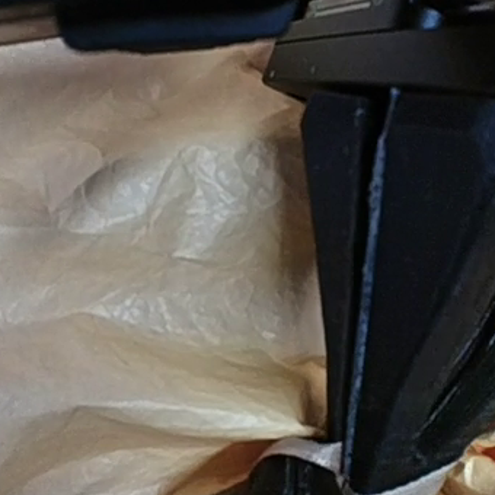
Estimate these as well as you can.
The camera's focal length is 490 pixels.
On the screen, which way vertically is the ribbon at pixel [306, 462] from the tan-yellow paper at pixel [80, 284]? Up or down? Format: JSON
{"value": "down"}
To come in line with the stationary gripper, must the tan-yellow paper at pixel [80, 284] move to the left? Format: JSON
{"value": false}
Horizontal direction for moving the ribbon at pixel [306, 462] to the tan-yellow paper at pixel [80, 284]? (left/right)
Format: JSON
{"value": "left"}
